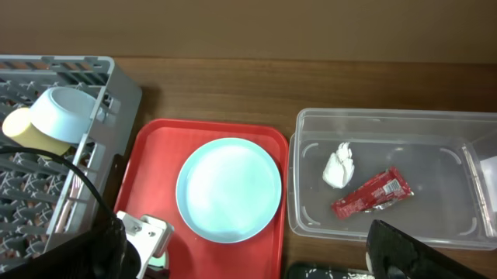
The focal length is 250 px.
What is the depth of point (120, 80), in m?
0.489
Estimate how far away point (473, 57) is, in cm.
50.1
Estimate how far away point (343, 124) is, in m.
0.412
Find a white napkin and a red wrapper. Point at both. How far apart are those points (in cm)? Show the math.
White napkin: pixel (339, 167), depth ≈ 41.5 cm
Red wrapper: pixel (371, 193), depth ≈ 41.3 cm
Difference in the image plane ≈ 6.7 cm
Depth difference = 41.5 - 41.3 = 0.2 cm
Straight-line distance = √(difference in the image plane² + depth difference²) = √(6.7² + 0.2²) = 6.7 cm
